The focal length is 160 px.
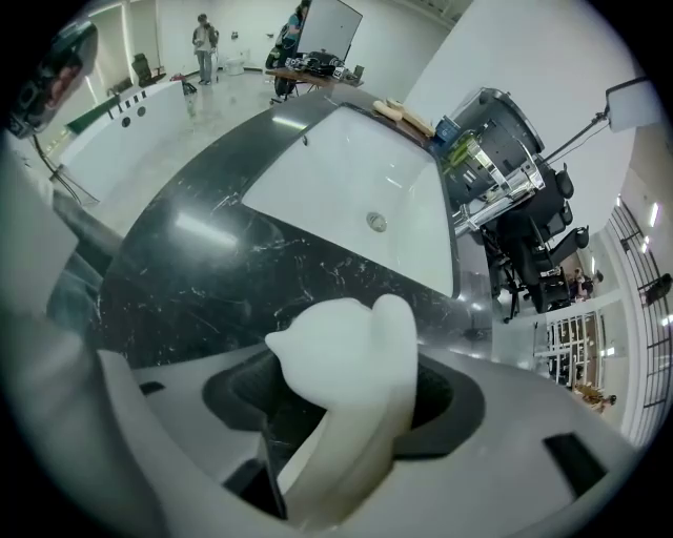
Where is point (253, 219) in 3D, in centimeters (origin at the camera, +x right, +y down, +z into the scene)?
(-8.2, -4.5, 14.4)

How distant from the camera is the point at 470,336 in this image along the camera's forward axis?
0.650ft

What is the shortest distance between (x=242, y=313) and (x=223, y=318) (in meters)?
0.016

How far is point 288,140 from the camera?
0.653 ft

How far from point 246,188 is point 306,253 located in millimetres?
102

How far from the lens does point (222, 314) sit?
108 millimetres

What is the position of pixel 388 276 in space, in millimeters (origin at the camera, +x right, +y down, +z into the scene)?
(58, 15, 174)

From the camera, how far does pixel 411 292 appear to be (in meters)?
0.179

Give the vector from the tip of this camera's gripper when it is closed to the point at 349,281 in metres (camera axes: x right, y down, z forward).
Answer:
(0.020, -0.036, 0.050)

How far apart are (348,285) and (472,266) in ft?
0.916

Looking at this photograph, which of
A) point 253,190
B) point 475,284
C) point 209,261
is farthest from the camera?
point 475,284

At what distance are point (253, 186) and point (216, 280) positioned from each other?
0.370 ft

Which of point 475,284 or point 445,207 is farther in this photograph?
point 445,207

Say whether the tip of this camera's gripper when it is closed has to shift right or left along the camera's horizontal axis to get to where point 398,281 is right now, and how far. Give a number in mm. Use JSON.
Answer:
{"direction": "right", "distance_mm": 78}

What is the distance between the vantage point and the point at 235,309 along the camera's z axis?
0.113 metres

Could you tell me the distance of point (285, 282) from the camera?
0.135 metres

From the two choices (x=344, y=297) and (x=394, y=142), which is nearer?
(x=344, y=297)

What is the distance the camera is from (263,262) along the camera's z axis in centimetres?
13.5

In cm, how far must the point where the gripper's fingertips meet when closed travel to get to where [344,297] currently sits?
4.9

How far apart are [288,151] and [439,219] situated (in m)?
0.300

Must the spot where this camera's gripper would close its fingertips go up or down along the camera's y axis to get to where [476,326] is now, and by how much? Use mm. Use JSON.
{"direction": "down", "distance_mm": 55}

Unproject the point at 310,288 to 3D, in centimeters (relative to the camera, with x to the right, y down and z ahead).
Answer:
(-2.4, 2.2, 14.1)

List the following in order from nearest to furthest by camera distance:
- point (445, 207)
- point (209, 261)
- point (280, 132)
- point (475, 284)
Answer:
1. point (209, 261)
2. point (280, 132)
3. point (475, 284)
4. point (445, 207)

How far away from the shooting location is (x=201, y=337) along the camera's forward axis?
97 mm

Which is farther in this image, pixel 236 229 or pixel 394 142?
pixel 394 142

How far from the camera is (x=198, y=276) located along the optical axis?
110 mm

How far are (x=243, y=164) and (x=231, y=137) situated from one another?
0.232 ft
